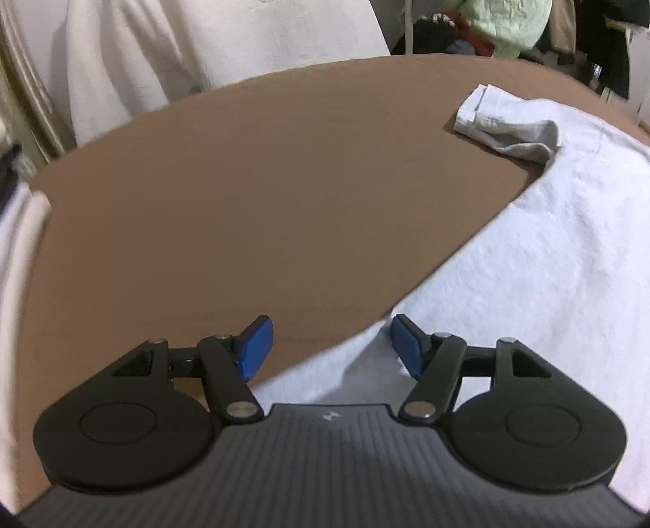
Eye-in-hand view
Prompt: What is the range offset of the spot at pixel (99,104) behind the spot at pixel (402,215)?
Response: Relative to the spot at pixel (402,215), the spot at pixel (99,104) is further back by 13.2 inches.

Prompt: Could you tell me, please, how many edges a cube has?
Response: Twelve edges

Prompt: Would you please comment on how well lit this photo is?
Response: The photo is well lit, with the main surface clearly visible.

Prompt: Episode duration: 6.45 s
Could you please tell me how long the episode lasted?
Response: The episode lasted 6.45 s.

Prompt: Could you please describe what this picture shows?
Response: A black gripper with blue-tipped fingers is held over a brown surface with a white cloth lying across its right side, and more fabrics are visible around the edges.

